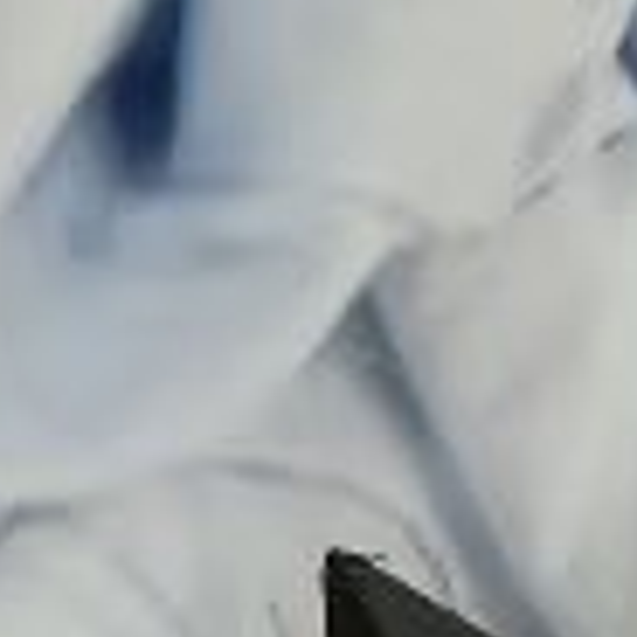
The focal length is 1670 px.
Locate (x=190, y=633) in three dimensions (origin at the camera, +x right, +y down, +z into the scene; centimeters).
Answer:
(-2.4, 5.8, 30.7)

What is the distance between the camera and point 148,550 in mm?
299

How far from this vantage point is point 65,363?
280 millimetres

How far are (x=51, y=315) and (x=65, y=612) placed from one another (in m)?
0.056

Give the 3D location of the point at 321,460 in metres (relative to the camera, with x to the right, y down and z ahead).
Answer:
(0.001, 0.027, 0.316)

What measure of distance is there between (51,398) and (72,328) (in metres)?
0.012

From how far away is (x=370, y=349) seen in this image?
0.322 m

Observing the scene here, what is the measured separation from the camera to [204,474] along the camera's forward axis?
0.303 metres

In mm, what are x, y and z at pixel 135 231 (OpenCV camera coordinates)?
(-31, -15, 279)

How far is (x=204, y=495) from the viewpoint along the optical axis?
303 mm

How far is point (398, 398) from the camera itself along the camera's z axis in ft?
1.074

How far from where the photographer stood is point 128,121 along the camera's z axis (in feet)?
0.894

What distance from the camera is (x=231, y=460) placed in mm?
306

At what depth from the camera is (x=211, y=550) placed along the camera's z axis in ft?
1.003
